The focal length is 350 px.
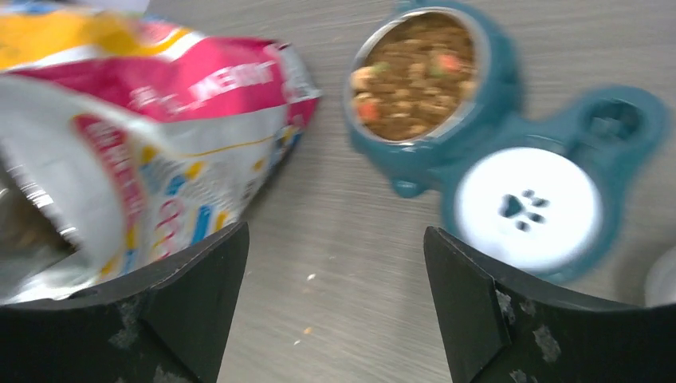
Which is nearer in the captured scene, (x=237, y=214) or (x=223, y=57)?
(x=223, y=57)

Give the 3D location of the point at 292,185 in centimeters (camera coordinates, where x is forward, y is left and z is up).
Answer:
(38.9, 5.3, 0.8)

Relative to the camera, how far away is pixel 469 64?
0.257m

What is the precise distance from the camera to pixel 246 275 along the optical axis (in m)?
0.381

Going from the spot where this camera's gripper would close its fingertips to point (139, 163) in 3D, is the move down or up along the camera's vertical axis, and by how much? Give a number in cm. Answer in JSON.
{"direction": "up", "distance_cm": 3.6}

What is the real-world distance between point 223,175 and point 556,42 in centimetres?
31.2

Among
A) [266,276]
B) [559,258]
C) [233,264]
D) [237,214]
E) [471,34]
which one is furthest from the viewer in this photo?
[266,276]

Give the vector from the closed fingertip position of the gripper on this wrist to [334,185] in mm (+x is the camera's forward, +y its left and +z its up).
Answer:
(214, 3, 24)

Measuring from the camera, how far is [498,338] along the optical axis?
0.080 meters

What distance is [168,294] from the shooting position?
0.271 ft

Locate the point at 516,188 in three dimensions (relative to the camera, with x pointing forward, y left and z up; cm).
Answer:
(26.2, -13.5, 0.3)

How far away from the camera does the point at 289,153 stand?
407 millimetres

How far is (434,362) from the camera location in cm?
26.9

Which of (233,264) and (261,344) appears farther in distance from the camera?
(261,344)

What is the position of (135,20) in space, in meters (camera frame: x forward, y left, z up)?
(0.296, 0.177, 0.149)

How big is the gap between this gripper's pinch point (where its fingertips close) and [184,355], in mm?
75

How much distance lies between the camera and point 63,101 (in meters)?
0.193

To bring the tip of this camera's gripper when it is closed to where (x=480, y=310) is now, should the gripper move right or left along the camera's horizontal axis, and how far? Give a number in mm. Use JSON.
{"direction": "right", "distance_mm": 40}

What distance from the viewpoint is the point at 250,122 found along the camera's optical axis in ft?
0.985

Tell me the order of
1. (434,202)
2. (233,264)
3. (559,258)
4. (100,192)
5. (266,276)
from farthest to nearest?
(266,276), (434,202), (559,258), (100,192), (233,264)

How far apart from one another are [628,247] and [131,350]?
292mm

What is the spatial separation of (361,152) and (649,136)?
0.651 ft

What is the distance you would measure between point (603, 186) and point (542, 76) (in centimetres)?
12.2

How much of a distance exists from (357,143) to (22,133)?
0.723 feet

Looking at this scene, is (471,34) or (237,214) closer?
(471,34)

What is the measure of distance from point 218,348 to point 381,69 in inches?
9.98

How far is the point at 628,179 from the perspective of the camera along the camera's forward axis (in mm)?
218
